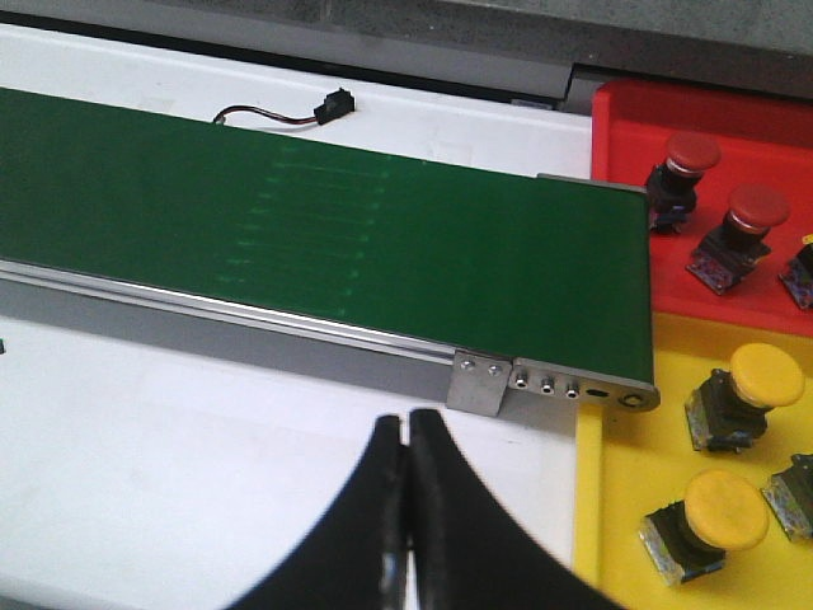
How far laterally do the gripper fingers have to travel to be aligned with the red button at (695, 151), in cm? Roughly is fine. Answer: Close to 20 cm to the right.
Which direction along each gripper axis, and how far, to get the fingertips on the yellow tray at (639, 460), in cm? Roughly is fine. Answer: In the gripper's frame, the offset from the fingertips to the yellow tray at (639, 460) is 14 cm to the right, 16 cm down and 23 cm forward.
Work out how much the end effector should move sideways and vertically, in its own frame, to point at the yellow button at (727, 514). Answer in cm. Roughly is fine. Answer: It's 15 cm to the right and 13 cm down.
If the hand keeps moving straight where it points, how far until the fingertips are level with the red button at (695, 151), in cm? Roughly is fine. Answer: Approx. 35 cm.
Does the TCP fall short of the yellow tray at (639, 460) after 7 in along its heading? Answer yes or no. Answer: yes
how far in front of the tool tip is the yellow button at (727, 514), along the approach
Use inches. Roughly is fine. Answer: The yellow button at (727, 514) is 6 in ahead.
